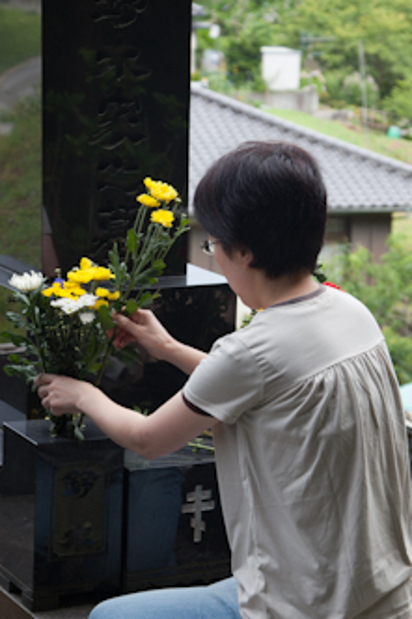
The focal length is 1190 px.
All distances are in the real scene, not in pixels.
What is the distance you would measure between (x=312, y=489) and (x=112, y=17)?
1.37 meters

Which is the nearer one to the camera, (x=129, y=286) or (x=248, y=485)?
(x=248, y=485)

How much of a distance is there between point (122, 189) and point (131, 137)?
131 mm

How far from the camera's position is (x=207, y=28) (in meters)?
26.7

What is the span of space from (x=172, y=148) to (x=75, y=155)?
0.86 ft

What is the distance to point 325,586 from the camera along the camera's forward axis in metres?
2.09

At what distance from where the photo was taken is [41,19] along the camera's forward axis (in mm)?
2844

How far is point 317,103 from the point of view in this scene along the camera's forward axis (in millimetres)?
25325

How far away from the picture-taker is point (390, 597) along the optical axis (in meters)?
2.19

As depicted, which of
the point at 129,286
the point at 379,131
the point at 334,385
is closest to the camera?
the point at 334,385

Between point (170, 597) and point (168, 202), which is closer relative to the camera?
point (170, 597)

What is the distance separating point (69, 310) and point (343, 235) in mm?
12116

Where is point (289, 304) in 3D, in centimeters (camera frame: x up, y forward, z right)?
(1, 215, 15)

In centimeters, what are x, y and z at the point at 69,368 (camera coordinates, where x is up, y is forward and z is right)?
(-13, 264, -30)

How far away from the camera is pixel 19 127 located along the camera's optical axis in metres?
3.00

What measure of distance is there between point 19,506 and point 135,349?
1.53 feet

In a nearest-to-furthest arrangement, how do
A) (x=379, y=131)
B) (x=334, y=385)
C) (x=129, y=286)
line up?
(x=334, y=385)
(x=129, y=286)
(x=379, y=131)

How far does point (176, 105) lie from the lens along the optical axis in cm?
303

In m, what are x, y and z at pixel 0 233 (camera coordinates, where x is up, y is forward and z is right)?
(0.20, 3.17, -0.54)

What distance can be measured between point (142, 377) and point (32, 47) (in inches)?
33.7

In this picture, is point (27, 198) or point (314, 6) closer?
point (27, 198)

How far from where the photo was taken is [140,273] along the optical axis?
274 cm

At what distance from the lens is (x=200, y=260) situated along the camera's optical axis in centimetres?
1418
